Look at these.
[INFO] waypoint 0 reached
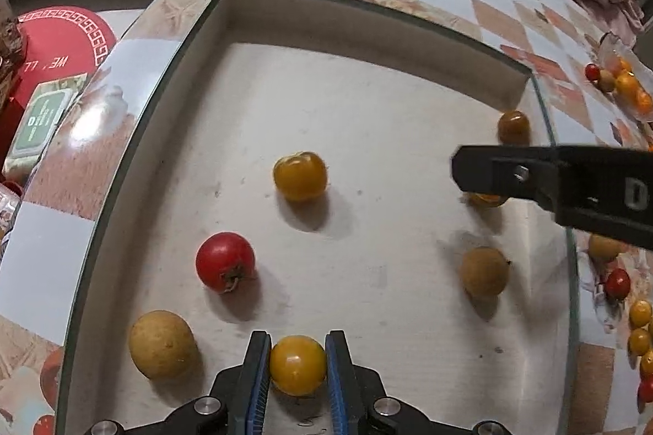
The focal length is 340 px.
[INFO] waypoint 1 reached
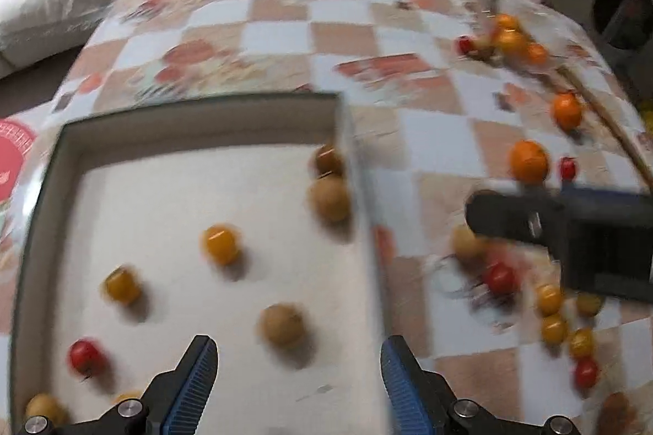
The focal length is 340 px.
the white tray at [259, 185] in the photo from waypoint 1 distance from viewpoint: 8 inches.
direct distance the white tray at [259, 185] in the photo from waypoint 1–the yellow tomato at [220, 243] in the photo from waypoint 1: 2 inches.
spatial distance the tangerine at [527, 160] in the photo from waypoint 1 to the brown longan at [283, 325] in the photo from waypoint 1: 8 inches.
